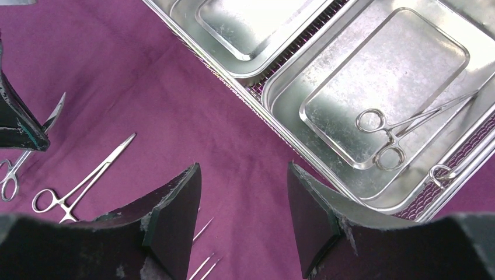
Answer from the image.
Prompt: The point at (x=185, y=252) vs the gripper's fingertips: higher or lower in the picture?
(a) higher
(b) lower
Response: (b) lower

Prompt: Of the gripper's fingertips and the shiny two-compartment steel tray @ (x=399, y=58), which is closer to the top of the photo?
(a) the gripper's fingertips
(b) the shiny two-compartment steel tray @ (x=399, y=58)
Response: (b) the shiny two-compartment steel tray @ (x=399, y=58)

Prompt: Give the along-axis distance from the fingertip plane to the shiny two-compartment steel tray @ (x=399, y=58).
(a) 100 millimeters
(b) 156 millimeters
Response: (b) 156 millimeters

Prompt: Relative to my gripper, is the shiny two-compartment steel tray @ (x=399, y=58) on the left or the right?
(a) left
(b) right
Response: (b) right

